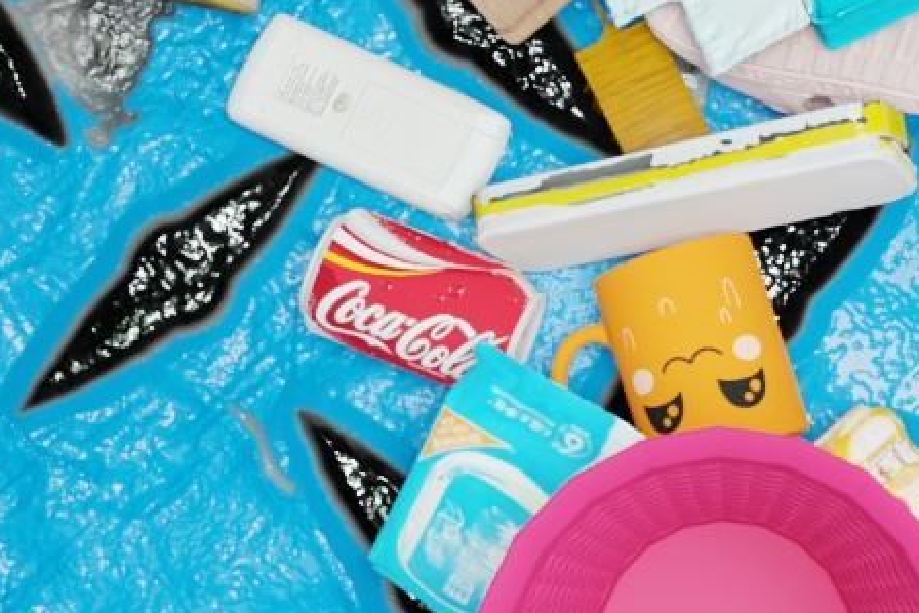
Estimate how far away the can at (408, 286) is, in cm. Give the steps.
Opposite edges: (311, 258), (529, 347)
Actual size parallel to the image plane ≈ 11.2 cm
Size in pixels = sqrt((529 - 311)^2 + (347 - 258)^2) = 235 px
Focal length ≈ 1880 px
Depth = focal length * actual size / size in pixels = 1880 * 11.2 / 235 = 89.6 cm
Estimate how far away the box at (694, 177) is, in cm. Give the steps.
Opposite edges: (474, 233), (910, 146)
Actual size parallel to the image plane ≈ 20.7 cm
Size in pixels = sqrt((910 - 474)^2 + (233 - 146)^2) = 445 px
Depth = focal length * actual size / size in pixels = 1880 * 20.7 / 445 = 87.5 cm
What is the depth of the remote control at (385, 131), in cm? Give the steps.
Opposite edges: (244, 60), (492, 175)
Actual size parallel to the image plane ≈ 13.6 cm
Size in pixels = sqrt((492 - 244)^2 + (175 - 60)^2) = 273 px
Depth = focal length * actual size / size in pixels = 1880 * 13.6 / 273 = 93.7 cm
